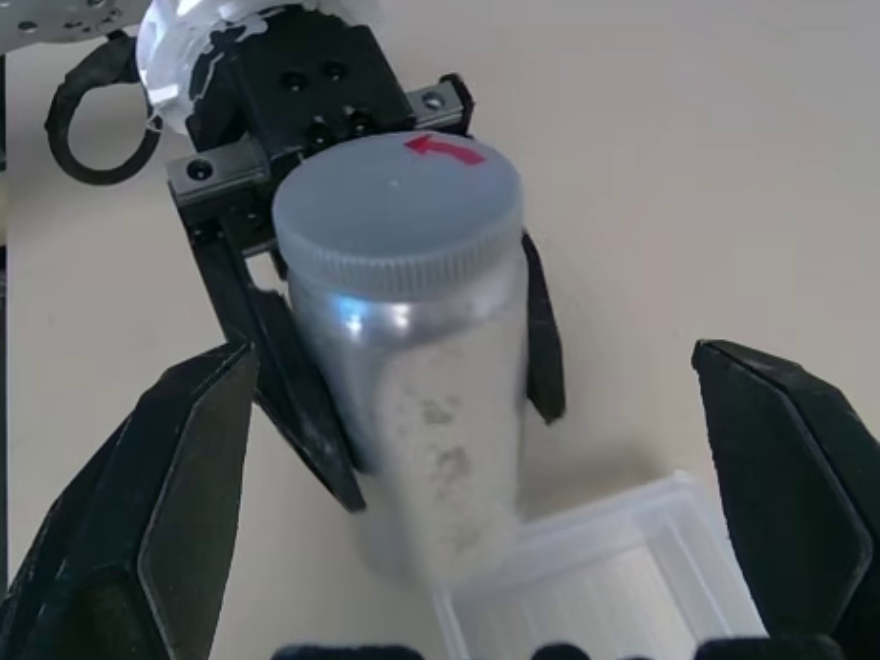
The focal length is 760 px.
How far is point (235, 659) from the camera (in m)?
0.271
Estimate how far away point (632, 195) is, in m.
0.421
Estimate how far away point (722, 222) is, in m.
0.408
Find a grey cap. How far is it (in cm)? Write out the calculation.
Position in the image: (401, 216)
Edge pixels: (275, 216), (522, 216)
Span in the image = 522 − 275 = 247 px
Real span ≈ 4.9 cm
Distance from the camera = focal length × real span ÷ span in the image = 760 × 4.9 ÷ 247 = 15.1 cm
